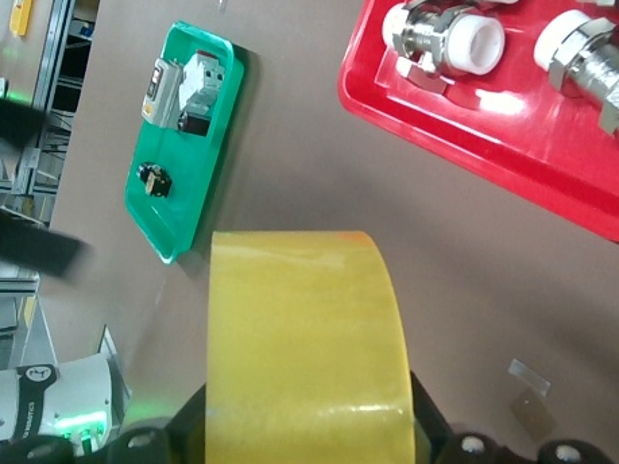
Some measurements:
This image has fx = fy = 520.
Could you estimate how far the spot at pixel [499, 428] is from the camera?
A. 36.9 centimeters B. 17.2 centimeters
A. 36.9 centimeters
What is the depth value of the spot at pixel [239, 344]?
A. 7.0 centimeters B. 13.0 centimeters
B. 13.0 centimeters
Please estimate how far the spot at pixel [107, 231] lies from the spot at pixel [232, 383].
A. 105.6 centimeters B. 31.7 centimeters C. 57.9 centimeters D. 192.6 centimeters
A. 105.6 centimeters
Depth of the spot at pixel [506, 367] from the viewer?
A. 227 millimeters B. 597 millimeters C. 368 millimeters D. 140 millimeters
C. 368 millimeters
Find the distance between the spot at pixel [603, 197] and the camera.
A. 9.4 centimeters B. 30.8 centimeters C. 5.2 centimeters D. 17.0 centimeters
B. 30.8 centimeters
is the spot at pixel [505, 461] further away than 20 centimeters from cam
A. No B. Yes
A. No
